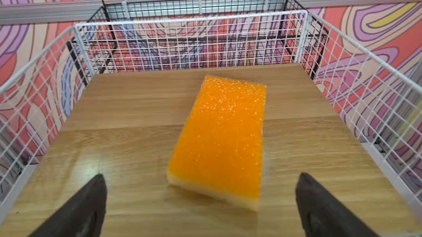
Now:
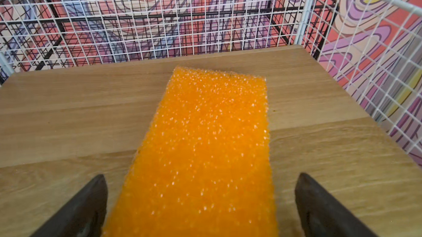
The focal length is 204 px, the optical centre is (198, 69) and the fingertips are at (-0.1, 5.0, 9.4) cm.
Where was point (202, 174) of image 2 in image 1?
[223, 134]
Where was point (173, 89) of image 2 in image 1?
[205, 89]
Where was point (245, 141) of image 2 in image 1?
[248, 120]
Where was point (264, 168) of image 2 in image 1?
[258, 135]
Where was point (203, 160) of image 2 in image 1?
[223, 129]
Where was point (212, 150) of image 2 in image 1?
[229, 124]
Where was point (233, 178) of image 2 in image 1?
[240, 138]
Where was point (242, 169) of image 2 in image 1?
[245, 134]
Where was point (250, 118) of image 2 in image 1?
[252, 108]
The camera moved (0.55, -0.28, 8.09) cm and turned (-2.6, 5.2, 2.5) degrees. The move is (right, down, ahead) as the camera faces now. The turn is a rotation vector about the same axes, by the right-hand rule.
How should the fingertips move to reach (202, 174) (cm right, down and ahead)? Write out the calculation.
Match in image 1: (223, 134)
Lens distortion: small
Corrected for the turn = (223, 134) rotated by (2.6, -5.2, -2.5) degrees = (207, 123)
Shift in y = 123 − 174 = -51 px
Pixels from centre = 123 − 69 = 54 px
Depth = (focal length × move down − pixels from centre × move ahead) ÷ shift = (204 × (-0.28) − 54 × 8.09) ÷ (-51) = (-57.12 − 436.86) ÷ (-51) = -493.98 ÷ (-51) = 9.7 cm
Right of the camera ≈ 0.2 cm
Down from the camera ≈ 4.7 cm
Offset = (right, down, depth) − fingertips = (0.2, 4.7, 9.7) − (-0.1, 5.0, 9.4) = (0.3, -0.3, 0.3) cm
Would closing now pinch that exact spot? yes
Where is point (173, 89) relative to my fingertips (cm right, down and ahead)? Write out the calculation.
Match in image 1: (205, 89)
Lens distortion: small
Corrected for the turn = (205, 89) rotated by (2.6, -5.2, -2.5) degrees = (187, 80)
Shift in x = 187 − 173 = 14 px
Pixels from centre = 187 − 198 = -11 px
Depth = (focal length × move right − pixels from centre × move ahead) ÷ shift = (204 × 0.55 − (-11) × 8.09) ÷ 14 = (112.2 − (-88.99)) ÷ 14 = 201.19 ÷ 14 = 14.4 cm
Right of the camera = (x − centre x) × depth ÷ focal length = (173 − 198) × 14.4 ÷ 204 = -1.8 cm
Down from the camera = (y − centre y) × depth ÷ focal length = (89 − 69) × 14.4 ÷ 204 = 1.4 cm
Offset = (right, down, depth) − fingertips = (-1.8, 1.4, 14.4) − (-0.1, 5.0, 9.4) = (-1.7, -3.6, 5.0) cm
Would closing now pinch that exact spot? no
